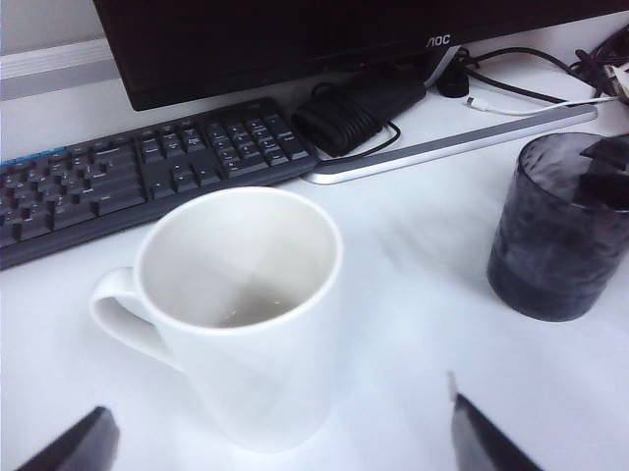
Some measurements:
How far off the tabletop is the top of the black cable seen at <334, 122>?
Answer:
0.036 meters
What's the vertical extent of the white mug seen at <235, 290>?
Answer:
0.123 meters
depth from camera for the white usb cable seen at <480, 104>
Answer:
0.496 meters
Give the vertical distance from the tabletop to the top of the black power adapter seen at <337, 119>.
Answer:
0.036 meters
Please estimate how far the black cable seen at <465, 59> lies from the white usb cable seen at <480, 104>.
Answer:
0.076 meters
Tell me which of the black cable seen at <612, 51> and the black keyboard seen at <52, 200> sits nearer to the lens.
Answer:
the black keyboard
